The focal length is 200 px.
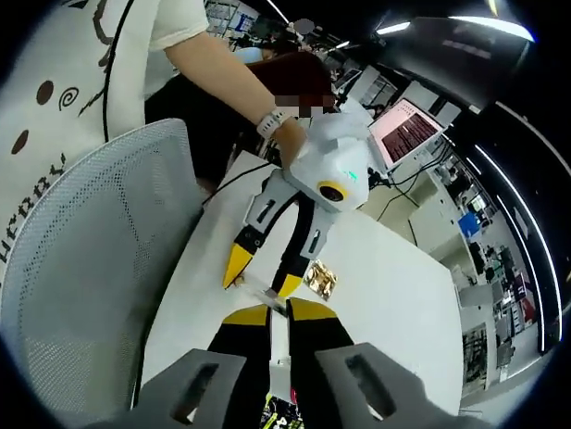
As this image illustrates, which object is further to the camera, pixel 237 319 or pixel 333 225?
pixel 333 225

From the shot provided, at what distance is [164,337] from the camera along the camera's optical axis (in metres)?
0.179

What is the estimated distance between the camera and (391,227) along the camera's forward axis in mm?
2241

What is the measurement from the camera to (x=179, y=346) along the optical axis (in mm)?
182

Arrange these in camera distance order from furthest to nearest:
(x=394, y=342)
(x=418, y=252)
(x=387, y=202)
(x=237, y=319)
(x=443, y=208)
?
1. (x=387, y=202)
2. (x=443, y=208)
3. (x=418, y=252)
4. (x=394, y=342)
5. (x=237, y=319)

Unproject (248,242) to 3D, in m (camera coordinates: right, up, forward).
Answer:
(-0.035, -0.027, 0.183)

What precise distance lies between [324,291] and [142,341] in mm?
327

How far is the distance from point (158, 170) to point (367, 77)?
5.748 m

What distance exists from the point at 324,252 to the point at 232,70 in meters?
0.375

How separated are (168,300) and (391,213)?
109.97 inches

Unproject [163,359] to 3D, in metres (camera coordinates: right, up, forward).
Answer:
(-0.154, -0.185, 0.159)

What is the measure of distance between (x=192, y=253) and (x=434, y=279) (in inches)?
34.12

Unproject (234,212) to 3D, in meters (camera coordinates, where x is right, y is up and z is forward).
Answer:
(-0.095, 0.004, 0.358)

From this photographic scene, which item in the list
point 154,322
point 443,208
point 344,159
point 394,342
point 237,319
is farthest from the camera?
point 443,208

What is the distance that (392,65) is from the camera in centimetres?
47.4

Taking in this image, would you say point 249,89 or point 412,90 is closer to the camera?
point 249,89

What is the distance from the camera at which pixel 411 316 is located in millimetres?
416

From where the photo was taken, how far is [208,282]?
0.260 m

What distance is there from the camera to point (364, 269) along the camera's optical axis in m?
0.435

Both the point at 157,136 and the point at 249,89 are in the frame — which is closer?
the point at 157,136

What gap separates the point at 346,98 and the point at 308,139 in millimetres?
1358

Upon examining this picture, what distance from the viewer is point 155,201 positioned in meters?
0.245

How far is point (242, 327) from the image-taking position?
0.078 m
